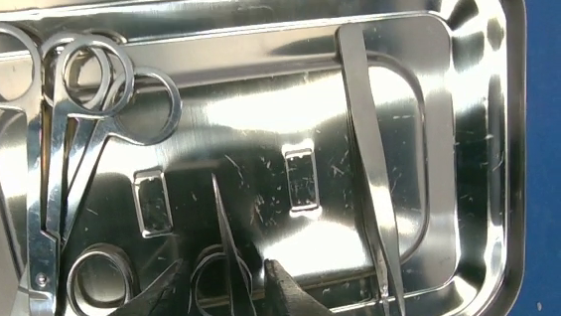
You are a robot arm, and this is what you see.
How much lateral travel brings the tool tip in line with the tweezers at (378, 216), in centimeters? From here, 6.2 cm right.
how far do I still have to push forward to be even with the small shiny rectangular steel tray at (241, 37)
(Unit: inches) The small shiny rectangular steel tray at (241, 37): 2.4 in.
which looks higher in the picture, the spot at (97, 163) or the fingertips The spot at (97, 163) is higher in the picture.
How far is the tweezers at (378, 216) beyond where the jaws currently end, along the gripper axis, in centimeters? Still 2.2 cm.
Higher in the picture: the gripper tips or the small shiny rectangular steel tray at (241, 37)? The small shiny rectangular steel tray at (241, 37) is higher in the picture.
